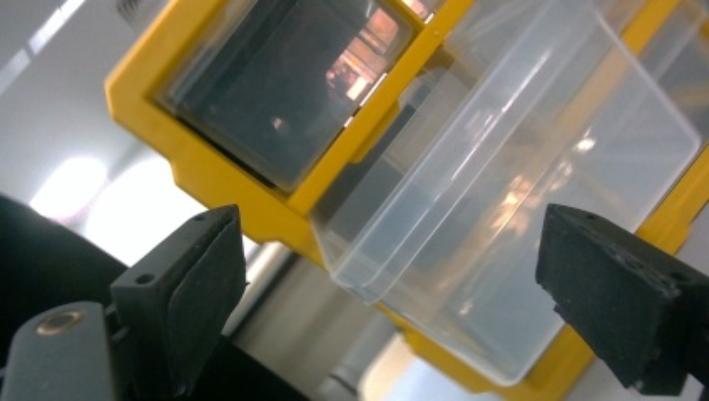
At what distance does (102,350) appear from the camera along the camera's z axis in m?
0.053

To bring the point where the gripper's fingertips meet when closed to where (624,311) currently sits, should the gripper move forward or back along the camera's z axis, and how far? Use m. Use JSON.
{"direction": "back", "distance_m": 0.046}

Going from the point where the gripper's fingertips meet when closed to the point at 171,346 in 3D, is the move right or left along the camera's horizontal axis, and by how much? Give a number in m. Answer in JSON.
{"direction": "left", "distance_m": 0.042}

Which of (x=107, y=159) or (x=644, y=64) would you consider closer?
(x=644, y=64)

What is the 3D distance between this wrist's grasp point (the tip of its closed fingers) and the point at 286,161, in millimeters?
95

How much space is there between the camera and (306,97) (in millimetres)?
192

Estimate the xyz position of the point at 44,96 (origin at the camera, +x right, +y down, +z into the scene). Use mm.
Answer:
(-1108, -374, 1285)

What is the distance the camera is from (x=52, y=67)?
1281 mm

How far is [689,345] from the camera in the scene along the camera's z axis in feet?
0.198

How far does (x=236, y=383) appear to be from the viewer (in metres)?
0.960

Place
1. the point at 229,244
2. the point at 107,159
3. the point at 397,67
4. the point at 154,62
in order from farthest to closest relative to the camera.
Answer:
the point at 107,159 → the point at 397,67 → the point at 154,62 → the point at 229,244

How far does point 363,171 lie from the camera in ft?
0.636

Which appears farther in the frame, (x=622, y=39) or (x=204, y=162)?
(x=622, y=39)

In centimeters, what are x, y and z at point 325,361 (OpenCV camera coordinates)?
(-9.4, 51.3, 115.4)

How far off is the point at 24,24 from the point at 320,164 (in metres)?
1.760

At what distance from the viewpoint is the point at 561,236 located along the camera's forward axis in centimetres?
8.6

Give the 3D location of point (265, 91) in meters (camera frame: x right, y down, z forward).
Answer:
(-0.047, -0.057, 0.188)

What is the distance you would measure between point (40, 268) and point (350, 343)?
2.799 ft

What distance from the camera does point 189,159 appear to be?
173 millimetres

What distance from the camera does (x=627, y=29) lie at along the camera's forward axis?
0.213 meters

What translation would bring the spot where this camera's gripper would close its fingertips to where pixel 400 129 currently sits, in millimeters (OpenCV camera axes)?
(15, -46, 84)

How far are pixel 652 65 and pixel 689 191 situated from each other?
0.270 ft

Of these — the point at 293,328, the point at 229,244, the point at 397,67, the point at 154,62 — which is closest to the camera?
the point at 229,244

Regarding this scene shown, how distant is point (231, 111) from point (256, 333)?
3.364 feet

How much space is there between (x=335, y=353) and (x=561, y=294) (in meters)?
1.174

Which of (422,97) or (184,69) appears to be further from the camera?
(422,97)

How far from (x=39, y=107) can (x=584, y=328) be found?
5.658 feet
